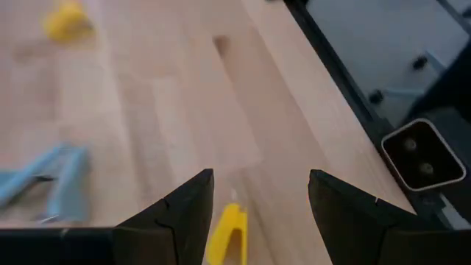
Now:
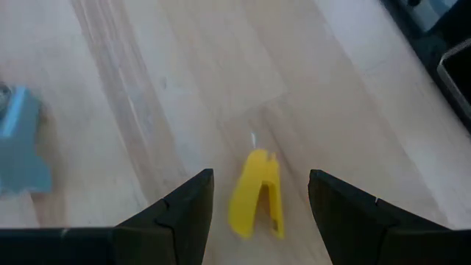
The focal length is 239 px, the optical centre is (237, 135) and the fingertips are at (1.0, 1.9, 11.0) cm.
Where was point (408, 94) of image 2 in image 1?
[358, 164]
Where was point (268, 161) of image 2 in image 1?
[240, 212]
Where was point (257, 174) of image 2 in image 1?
[231, 221]
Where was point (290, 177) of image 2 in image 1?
[259, 229]
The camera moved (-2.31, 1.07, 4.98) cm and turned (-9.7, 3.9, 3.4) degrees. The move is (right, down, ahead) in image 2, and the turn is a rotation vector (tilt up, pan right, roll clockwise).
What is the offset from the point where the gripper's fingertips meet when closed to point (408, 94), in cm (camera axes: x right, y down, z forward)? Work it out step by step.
Same point in image 1: (358, 164)
Lens distortion: small
With the camera's turn undone = (358, 164) rotated by (9.7, -3.9, -3.4) degrees = (338, 117)
Parallax in x = 338 - 408 = -70 px
Pixels from centre = 338 - 237 = 101 px
Depth = (focal length · move right - pixels from centre · move ahead) / parallax = (239 · (-2.31) - 101 · 4.98) / (-70) = (-552.09 - 502.98) / (-70) = -1055.07 / (-70) = 15.1 cm
Right of the camera = (x - centre x) · depth / focal length = (408 - 237) · 15.1 / 239 = 10.8 cm
Down from the camera = (y - centre y) · depth / focal length = (94 - 135) · 15.1 / 239 = -2.6 cm
From the fingertips = (right, down, depth) - fingertips = (10.8, -2.6, 15.1) - (1.0, 1.9, 11.0) = (9.8, -4.5, 4.1) cm
Would closing now pinch that exact spot? no
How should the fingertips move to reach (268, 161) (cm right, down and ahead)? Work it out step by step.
Same point in image 1: (240, 212)
Lens distortion: small
With the camera's turn undone = (240, 212) rotated by (9.7, -3.9, -3.4) degrees = (227, 169)
Parallax in x = 227 - 268 = -41 px
Pixels from centre = 227 - 237 = -10 px
Depth = (focal length · move right - pixels from centre · move ahead) / parallax = (239 · (-2.31) - (-10) · 4.98) / (-41) = (-552.09 - (-49.8)) / (-41) = -502.29 / (-41) = 12.3 cm
Right of the camera = (x - centre x) · depth / focal length = (268 - 237) · 12.3 / 239 = 1.6 cm
Down from the camera = (y - centre y) · depth / focal length = (161 - 135) · 12.3 / 239 = 1.3 cm
From the fingertips = (right, down, depth) - fingertips = (1.6, 1.3, 12.3) - (1.0, 1.9, 11.0) = (0.6, -0.6, 1.3) cm
Would closing now pinch that exact spot? maybe
